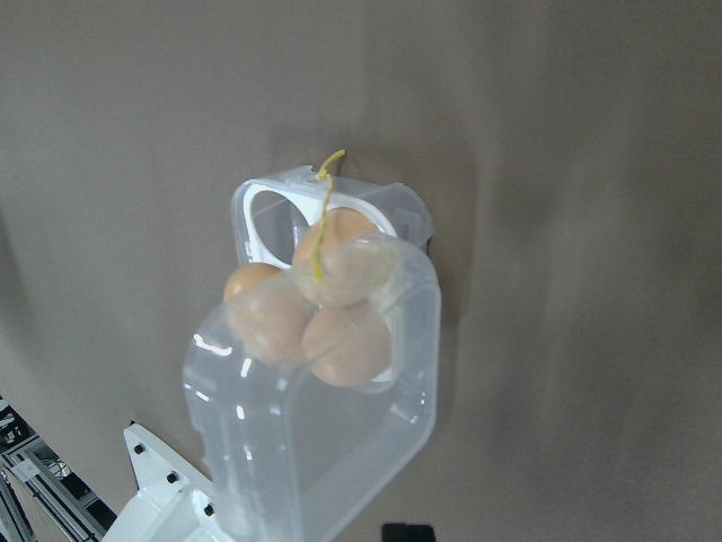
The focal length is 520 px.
Is the spot at pixel (x=212, y=217) farther from the camera than the spot at pixel (x=94, y=342), or is it the other way around? Return JSON.
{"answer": "spot at pixel (x=94, y=342)"}
What depth does the camera see the spot at pixel (x=193, y=304) at in metres? A rough figure will do. Return JSON.
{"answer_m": 0.41}
I'd like to know how much farther the spot at pixel (x=316, y=419) is than the spot at pixel (x=289, y=304) from where the camera is. Measure in metres. A rough figure will do. Return JSON.
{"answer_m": 0.04}
Determine the distance from the spot at pixel (x=212, y=217) to the spot at pixel (x=90, y=230). Measure in metres. A rough figure will do. Return JSON.
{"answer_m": 0.19}
What's the camera's distance to the spot at pixel (x=183, y=340) in metres? A rough figure will do. Return JSON.
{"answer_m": 0.45}
Where along the depth axis is the spot at pixel (x=90, y=230), counting from the camera in metres? A rough figure will do. Return JSON.
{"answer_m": 0.48}
